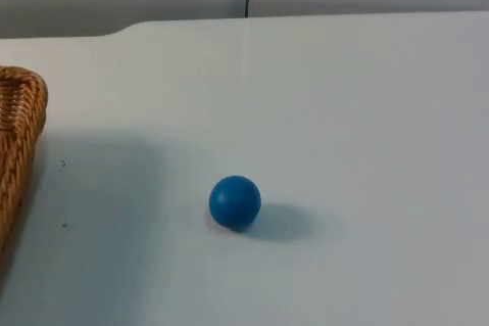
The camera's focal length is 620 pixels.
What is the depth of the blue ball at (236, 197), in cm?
48.9
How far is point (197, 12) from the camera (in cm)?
76.5
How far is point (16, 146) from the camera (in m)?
0.489
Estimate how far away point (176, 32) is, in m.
0.694
